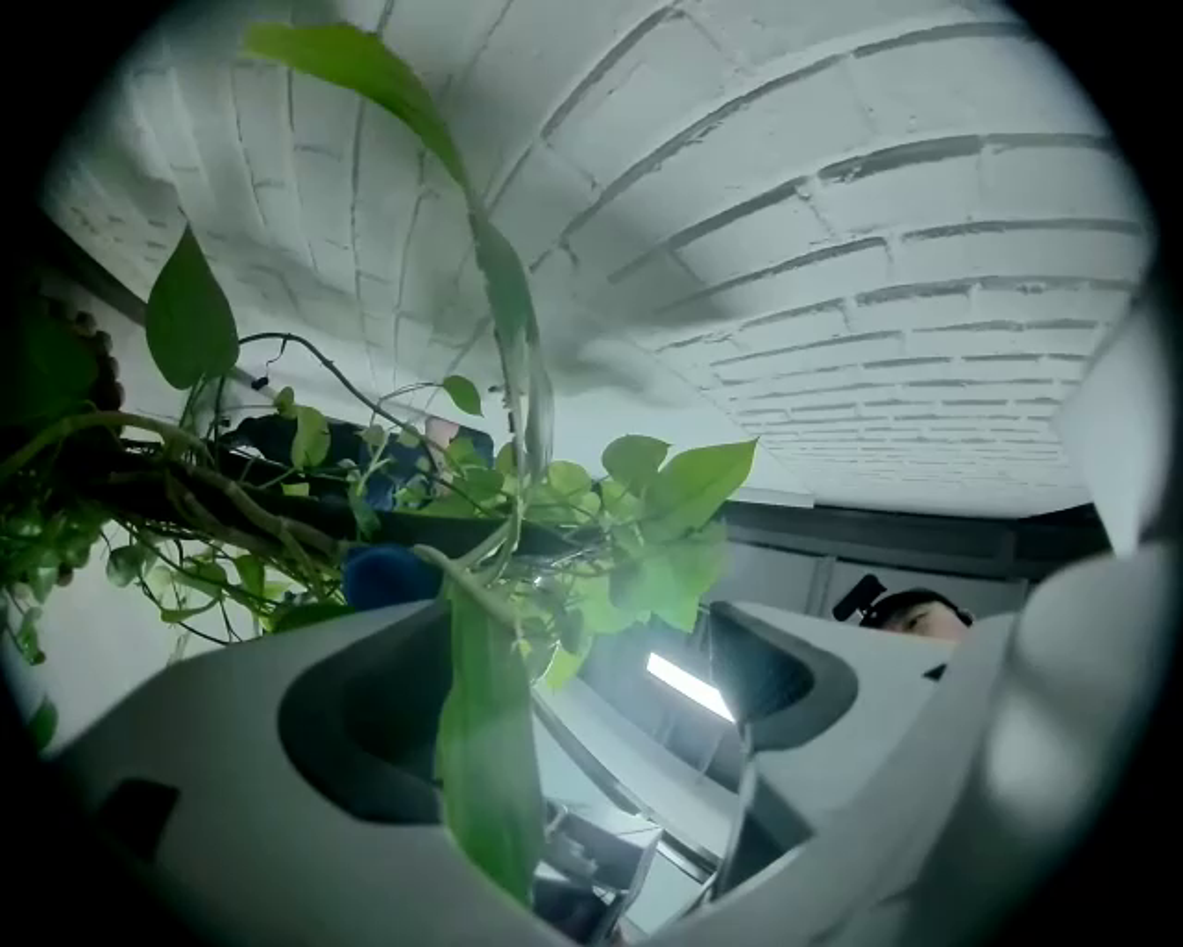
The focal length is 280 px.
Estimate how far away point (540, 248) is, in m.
0.229
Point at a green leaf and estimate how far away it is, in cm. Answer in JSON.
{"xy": [699, 478], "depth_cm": 39.5}
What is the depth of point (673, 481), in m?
0.429
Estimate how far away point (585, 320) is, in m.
0.340
